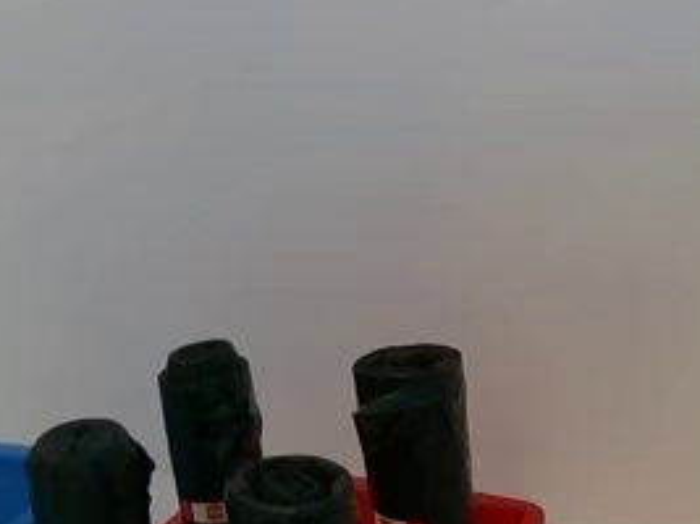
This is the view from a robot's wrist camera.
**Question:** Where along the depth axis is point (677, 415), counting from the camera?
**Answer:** 54.8 centimeters.

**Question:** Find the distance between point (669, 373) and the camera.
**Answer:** 54.3 centimeters or so.

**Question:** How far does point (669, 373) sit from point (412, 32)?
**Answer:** It's about 22.7 centimeters.

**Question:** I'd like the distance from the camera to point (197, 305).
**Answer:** Maybe 66.6 centimeters.

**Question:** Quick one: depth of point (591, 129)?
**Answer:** It's 52.6 centimeters away.

